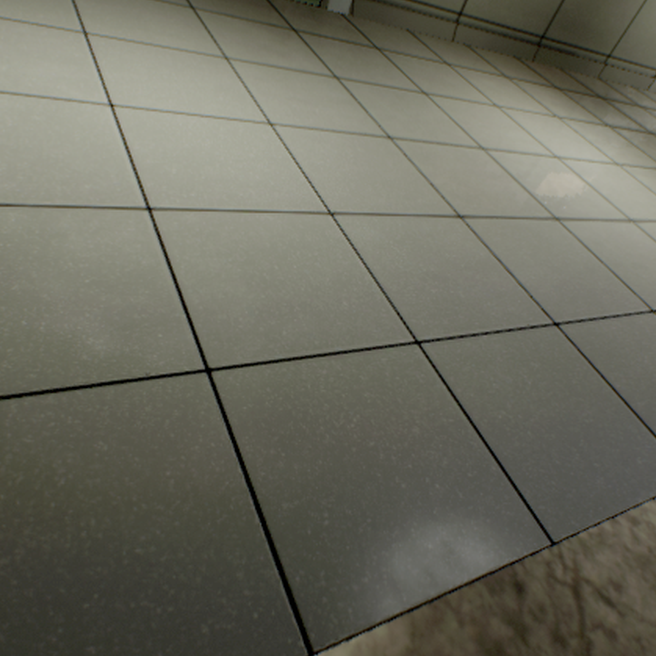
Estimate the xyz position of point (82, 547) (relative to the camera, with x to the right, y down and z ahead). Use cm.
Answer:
(-33, 29, 65)

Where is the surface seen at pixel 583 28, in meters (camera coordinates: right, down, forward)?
(1.90, -2.21, 3.94)

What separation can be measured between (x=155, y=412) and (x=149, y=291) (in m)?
0.30

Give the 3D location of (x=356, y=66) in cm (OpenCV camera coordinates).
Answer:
(13, -123, 248)

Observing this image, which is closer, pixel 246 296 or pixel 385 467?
pixel 385 467

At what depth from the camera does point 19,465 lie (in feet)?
2.29

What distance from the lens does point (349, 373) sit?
1032 millimetres

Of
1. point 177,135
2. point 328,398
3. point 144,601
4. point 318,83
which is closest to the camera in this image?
point 144,601

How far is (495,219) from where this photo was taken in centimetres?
178

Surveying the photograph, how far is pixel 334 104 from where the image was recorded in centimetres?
205

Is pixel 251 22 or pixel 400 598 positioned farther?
pixel 251 22

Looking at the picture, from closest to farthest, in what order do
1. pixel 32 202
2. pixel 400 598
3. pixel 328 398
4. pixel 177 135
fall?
pixel 400 598 → pixel 328 398 → pixel 32 202 → pixel 177 135

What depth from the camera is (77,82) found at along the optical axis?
1523mm

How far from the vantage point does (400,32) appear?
3.24 meters

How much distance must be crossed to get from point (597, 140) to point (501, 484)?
271 cm

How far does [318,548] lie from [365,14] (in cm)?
327

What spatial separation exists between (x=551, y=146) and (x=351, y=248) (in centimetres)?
176

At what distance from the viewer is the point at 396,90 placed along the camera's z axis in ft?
7.97

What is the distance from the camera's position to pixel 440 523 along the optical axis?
846 mm

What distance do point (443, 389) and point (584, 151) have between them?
2.23 meters

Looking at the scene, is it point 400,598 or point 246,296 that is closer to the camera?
point 400,598

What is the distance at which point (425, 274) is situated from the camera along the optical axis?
1388 mm

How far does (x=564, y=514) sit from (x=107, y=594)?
810mm
